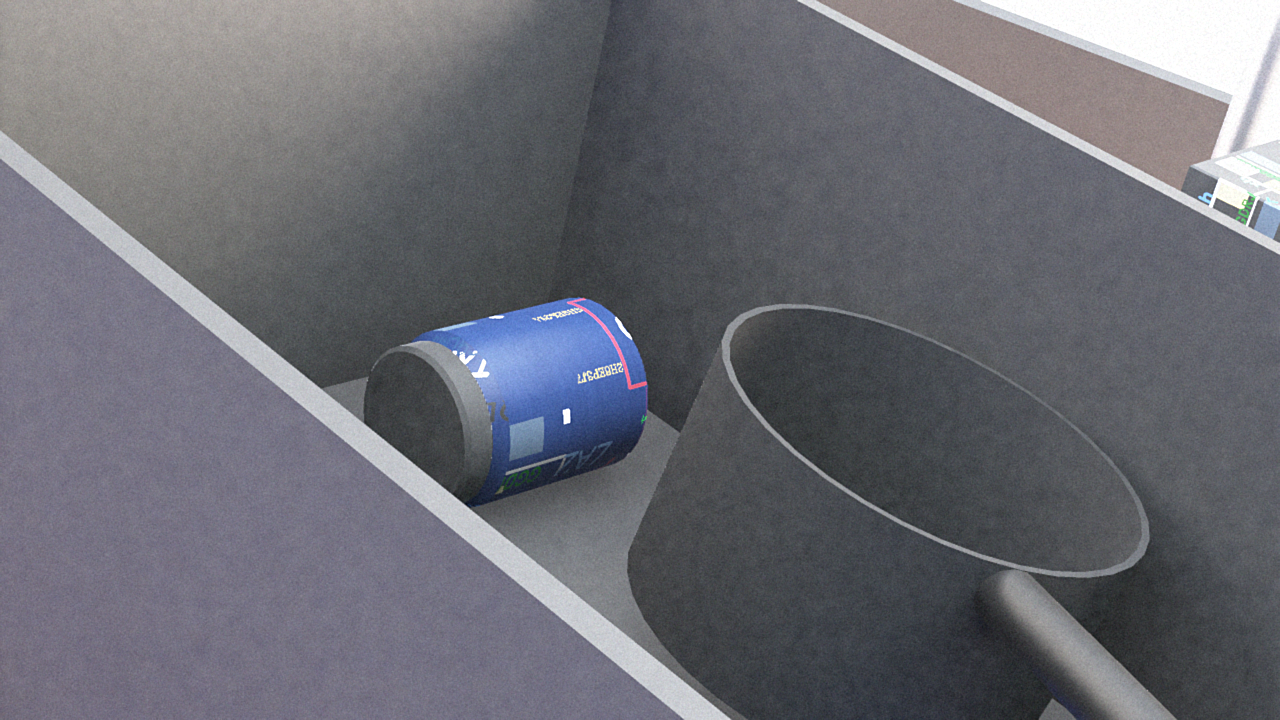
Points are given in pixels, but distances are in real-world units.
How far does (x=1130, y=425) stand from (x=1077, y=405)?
0.97 inches

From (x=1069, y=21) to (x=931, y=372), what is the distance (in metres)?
4.081

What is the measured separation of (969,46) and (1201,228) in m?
0.558

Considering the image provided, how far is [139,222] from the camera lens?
88.9cm

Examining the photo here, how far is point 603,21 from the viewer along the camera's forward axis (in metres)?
1.021

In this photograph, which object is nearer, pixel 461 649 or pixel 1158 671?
pixel 461 649

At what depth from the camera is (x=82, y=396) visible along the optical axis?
646 mm

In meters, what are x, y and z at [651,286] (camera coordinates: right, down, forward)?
(0.005, -0.034, 1.036)

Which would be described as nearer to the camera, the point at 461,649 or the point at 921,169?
the point at 461,649

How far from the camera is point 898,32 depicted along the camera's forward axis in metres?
1.380

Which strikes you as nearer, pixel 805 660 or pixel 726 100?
pixel 805 660

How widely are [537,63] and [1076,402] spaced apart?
294 mm

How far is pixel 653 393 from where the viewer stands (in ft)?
3.442

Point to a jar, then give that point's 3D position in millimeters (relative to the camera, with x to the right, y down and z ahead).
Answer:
[512,399], at (-52, 16, 908)

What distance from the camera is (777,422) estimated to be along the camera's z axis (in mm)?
889

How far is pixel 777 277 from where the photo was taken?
38.49 inches

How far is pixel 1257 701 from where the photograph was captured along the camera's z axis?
33.16 inches

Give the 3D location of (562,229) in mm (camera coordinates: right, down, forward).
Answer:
(-37, -63, 1072)
